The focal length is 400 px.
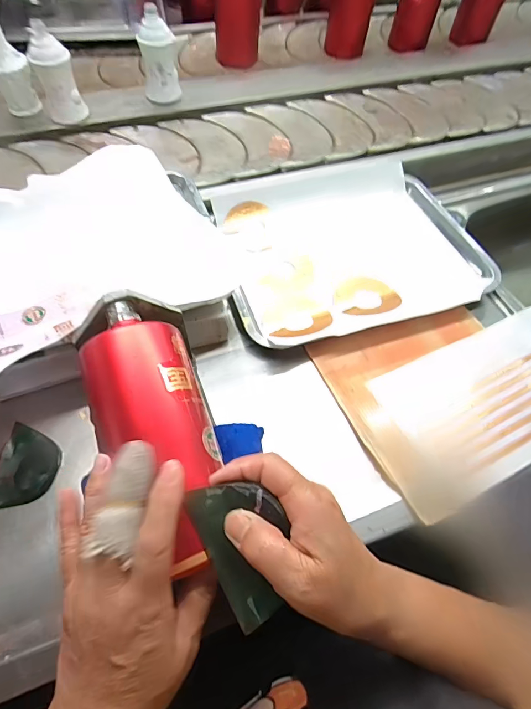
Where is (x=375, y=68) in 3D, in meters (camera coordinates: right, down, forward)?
(0.225, -0.583, 0.810)

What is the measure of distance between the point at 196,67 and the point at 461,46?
60.6cm

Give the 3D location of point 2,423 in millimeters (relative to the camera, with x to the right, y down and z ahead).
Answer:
(-283, 74, 425)

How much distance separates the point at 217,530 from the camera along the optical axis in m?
0.245

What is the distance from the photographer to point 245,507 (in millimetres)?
242

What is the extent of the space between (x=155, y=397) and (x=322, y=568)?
0.162 m

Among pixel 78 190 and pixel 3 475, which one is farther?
pixel 78 190

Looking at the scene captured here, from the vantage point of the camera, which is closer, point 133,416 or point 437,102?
point 133,416

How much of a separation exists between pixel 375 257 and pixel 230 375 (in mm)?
269

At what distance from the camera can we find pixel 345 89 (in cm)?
75.2

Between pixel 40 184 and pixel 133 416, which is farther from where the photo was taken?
pixel 40 184

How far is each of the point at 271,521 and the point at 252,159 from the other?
571 mm

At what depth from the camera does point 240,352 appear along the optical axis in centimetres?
46.5

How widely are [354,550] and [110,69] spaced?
0.911 meters

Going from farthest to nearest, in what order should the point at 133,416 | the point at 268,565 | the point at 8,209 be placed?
the point at 8,209, the point at 133,416, the point at 268,565

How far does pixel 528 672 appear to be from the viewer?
0.245 metres

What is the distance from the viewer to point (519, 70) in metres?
0.858

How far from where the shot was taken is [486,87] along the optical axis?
801 mm

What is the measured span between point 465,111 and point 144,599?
0.904 meters

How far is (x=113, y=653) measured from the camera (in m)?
0.215

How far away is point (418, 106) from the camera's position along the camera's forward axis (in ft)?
2.425

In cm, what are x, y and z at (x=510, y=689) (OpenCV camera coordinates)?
(14.3, 19.6, 23.2)

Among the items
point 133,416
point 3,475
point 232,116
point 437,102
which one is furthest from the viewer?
point 437,102
